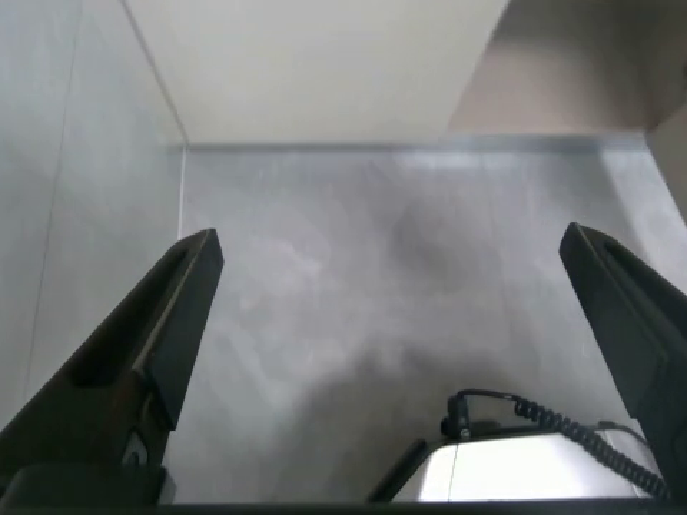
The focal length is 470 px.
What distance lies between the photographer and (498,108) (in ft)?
2.264

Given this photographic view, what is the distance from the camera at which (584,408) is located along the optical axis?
0.681 meters

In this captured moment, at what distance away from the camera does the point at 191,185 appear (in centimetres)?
75.7

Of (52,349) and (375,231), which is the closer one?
(52,349)

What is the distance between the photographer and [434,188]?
2.520 feet

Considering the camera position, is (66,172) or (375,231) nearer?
(66,172)

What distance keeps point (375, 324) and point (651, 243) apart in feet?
1.614

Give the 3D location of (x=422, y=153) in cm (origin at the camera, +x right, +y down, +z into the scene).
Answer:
(13.4, -17.5, 78.7)

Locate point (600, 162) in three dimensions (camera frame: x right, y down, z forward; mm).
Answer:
(453, -168, 807)

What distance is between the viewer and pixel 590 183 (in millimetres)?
791

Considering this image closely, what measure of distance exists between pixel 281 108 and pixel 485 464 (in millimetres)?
470

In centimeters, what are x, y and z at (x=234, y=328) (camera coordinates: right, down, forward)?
(-16.3, 10.6, 70.4)

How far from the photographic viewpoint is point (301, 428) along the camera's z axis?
65.6 centimetres

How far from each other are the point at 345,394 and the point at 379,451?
92mm

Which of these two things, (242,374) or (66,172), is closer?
(66,172)

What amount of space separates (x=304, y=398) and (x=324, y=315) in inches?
4.83

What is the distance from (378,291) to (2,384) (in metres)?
0.488

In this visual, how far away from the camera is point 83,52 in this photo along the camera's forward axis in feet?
1.337

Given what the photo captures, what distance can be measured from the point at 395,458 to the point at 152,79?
1.858 feet

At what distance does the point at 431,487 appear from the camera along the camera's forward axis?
0.462 m

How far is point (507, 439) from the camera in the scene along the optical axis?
47.8 cm
